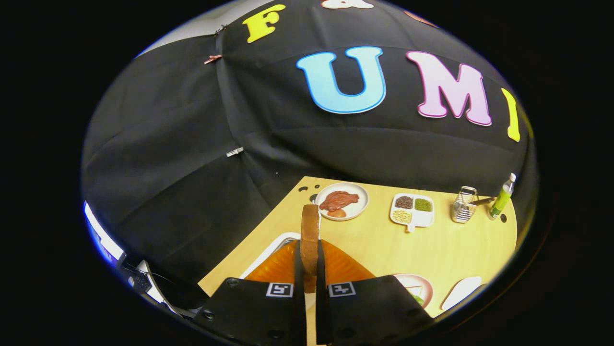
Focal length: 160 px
For this image, determine the depth of pixel <265, 84>. Report lengths in mm.

596 mm

Do you think pixel <232, 127> or pixel <263, 70> is closer to the camera?

Pixel <263, 70>

What's the difference between how far pixel <329, 98> is and how far pixel <402, 101> is from the camera (mm)?

120 mm

